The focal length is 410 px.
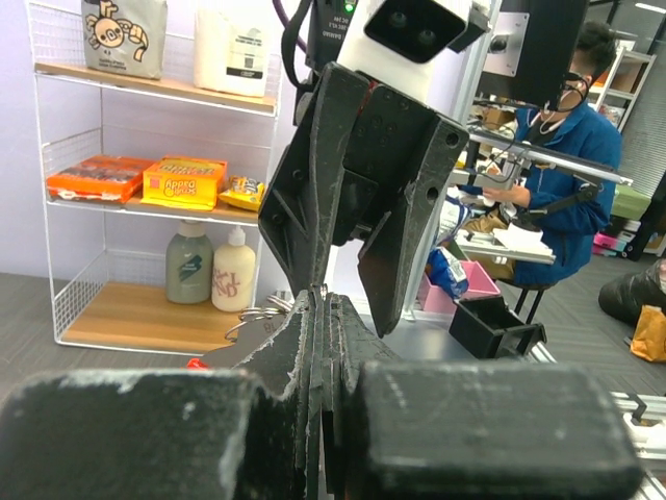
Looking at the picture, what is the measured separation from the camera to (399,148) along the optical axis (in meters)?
0.237

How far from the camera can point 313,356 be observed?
97 mm

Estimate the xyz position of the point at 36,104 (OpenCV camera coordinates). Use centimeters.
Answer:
(-39.7, -19.7, 54.1)

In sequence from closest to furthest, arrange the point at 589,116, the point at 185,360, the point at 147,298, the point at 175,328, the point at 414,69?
the point at 414,69 → the point at 185,360 → the point at 175,328 → the point at 147,298 → the point at 589,116

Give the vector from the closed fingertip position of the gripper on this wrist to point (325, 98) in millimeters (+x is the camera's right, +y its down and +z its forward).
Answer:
(-1, -92, 48)

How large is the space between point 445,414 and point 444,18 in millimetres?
210

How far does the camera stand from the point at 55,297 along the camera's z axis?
656 millimetres

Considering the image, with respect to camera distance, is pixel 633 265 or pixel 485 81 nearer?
pixel 485 81

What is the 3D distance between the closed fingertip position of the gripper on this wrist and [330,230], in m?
0.056

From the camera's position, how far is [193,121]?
71.3cm

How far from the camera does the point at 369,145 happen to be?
0.232 metres

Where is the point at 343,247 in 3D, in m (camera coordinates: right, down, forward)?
(0.022, -0.009, 0.879)

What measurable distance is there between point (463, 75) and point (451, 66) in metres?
0.028

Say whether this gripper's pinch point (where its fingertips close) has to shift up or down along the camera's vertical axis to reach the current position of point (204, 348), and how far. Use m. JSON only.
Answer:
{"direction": "down", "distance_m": 0.141}

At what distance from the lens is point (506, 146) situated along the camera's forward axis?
914 millimetres

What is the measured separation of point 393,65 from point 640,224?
16.517ft

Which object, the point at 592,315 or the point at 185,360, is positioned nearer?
the point at 185,360

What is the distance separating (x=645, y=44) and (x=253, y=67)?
17.438ft

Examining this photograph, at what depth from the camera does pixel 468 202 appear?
97.8 centimetres

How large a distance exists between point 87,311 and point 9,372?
0.485ft

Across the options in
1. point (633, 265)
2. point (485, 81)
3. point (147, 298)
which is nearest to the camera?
point (147, 298)

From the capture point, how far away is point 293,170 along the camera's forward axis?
0.731 ft

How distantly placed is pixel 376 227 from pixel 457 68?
61.3 cm

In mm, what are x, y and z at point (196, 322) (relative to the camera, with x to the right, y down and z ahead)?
(-247, 126, 731)

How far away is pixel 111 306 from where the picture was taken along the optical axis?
729mm

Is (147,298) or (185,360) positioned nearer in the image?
(185,360)

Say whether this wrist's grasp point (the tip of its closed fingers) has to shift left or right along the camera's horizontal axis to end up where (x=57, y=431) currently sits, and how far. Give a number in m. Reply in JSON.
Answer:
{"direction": "left", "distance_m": 0.018}
